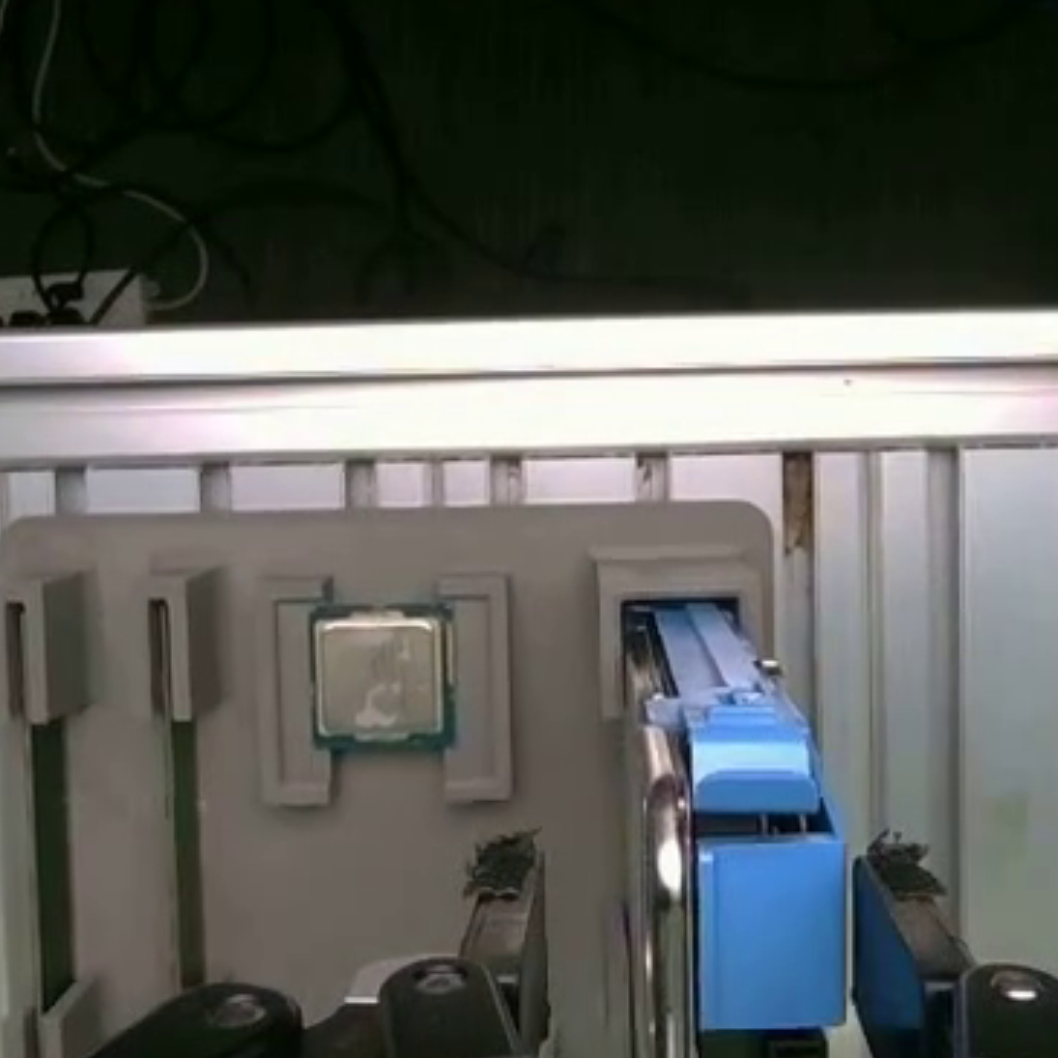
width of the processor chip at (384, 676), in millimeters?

The width of the processor chip at (384, 676) is 36 mm.

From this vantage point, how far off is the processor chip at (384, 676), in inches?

From where the picture was taken, the processor chip at (384, 676) is about 11.6 in away.

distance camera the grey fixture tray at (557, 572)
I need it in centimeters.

The grey fixture tray at (557, 572) has a depth from the camera of 30.5 cm.

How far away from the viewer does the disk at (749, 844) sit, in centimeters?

The z-distance from the camera to the disk at (749, 844) is 15.6 cm.

